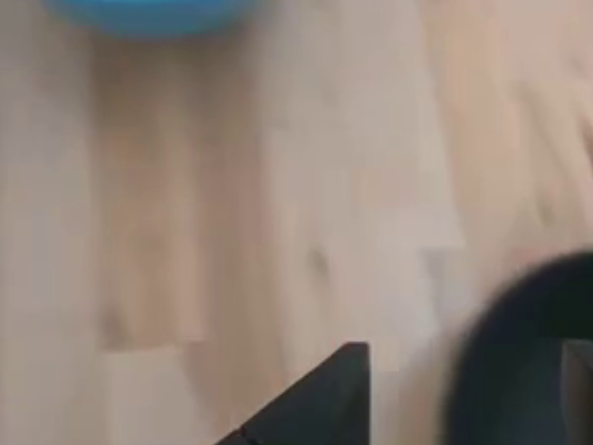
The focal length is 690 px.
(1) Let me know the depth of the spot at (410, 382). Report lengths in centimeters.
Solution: I'd say 31.7 centimeters.
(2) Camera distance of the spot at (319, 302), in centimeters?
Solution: I'd say 32.9 centimeters.
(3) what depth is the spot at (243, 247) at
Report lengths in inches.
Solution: Estimated at 13.3 inches.
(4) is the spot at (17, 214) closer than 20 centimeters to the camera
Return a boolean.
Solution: false
